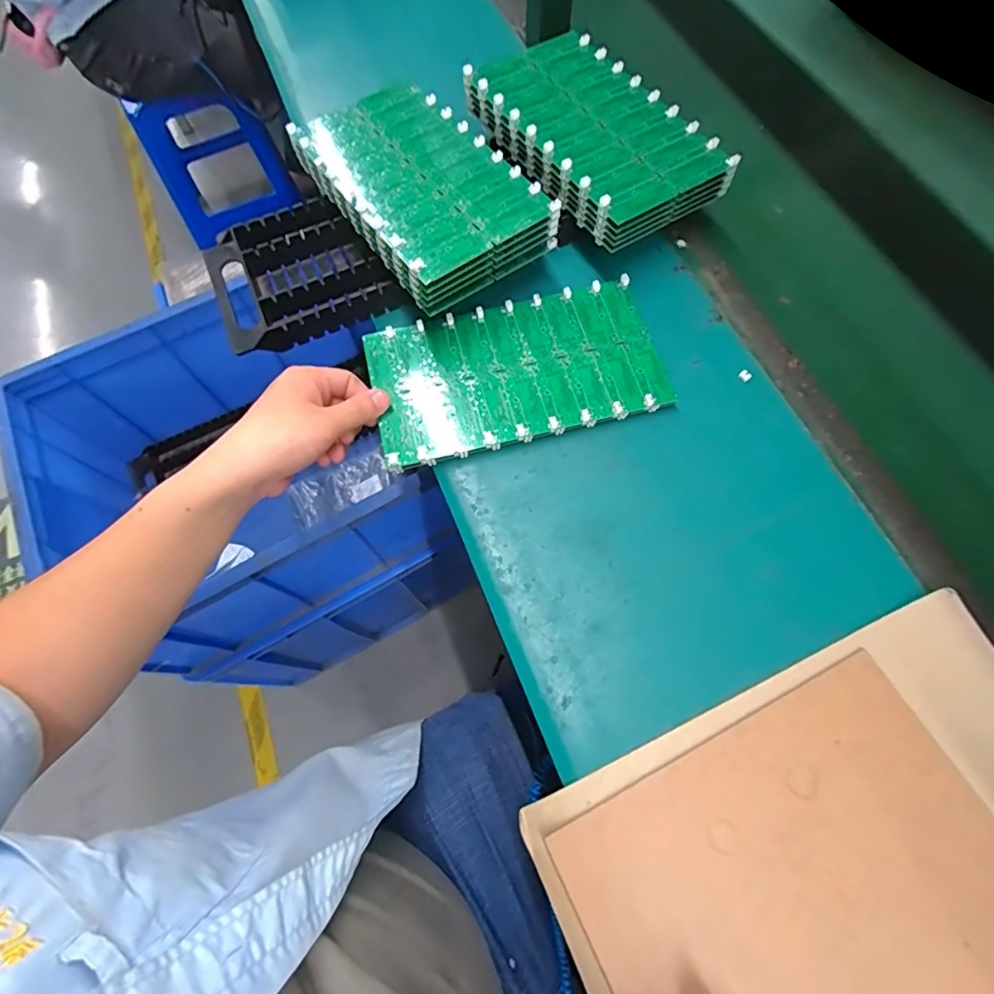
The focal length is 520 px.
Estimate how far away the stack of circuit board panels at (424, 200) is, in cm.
47.8
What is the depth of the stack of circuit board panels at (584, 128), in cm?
50.4
